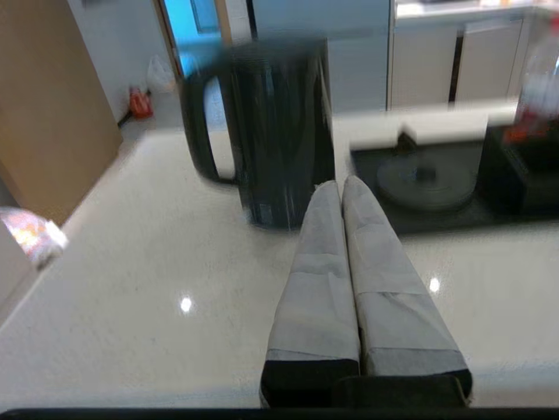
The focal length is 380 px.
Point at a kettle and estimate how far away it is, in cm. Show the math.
Location: (275, 128)
Edge pixels: (252, 42), (262, 227)
Size in the image = √((262 - 252)² + (227 - 42)²) = 185 px
Actual size ≈ 22.7 cm
Depth = focal length × actual size / size in the image = 380 × 22.7 / 185 = 46.6 cm
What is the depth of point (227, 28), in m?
1.909
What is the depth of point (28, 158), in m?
1.943
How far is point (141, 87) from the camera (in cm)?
403.1
